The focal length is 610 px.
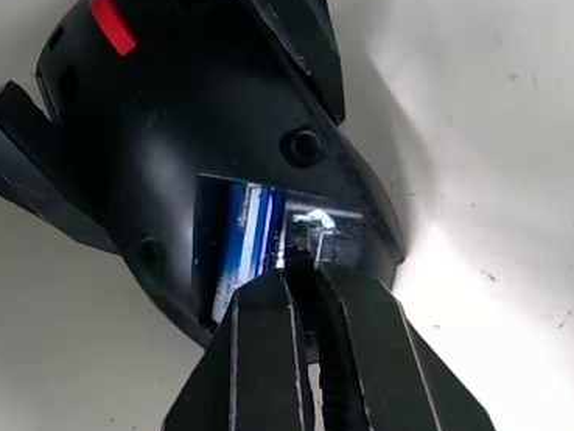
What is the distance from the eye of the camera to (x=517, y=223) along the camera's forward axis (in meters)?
0.146

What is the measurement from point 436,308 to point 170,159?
0.072 m

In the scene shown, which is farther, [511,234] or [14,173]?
[511,234]

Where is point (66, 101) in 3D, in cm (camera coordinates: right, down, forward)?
(-5.2, -2.7, 14.1)

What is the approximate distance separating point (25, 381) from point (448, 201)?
4.74 inches

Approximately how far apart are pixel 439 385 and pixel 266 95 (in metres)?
0.079

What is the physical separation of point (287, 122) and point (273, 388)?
0.074m

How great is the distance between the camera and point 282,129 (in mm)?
128

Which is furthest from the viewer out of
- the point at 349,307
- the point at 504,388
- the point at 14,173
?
the point at 504,388

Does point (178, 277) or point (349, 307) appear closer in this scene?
point (349, 307)

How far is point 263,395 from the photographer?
0.213 feet

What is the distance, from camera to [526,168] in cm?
14.7

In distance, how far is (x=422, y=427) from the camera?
0.204 feet

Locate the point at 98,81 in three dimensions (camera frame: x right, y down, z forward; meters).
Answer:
(-0.043, -0.030, 0.136)

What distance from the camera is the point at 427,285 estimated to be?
14.8cm

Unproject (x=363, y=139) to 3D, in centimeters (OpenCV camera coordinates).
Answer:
(1.8, -1.9, 15.2)

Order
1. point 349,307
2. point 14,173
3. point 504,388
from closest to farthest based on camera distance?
1. point 349,307
2. point 14,173
3. point 504,388

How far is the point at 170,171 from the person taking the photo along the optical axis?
0.421ft

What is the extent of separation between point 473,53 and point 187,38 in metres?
0.068

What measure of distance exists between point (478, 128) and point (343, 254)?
4.8 cm

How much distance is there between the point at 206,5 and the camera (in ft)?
0.442

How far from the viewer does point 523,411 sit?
0.144m
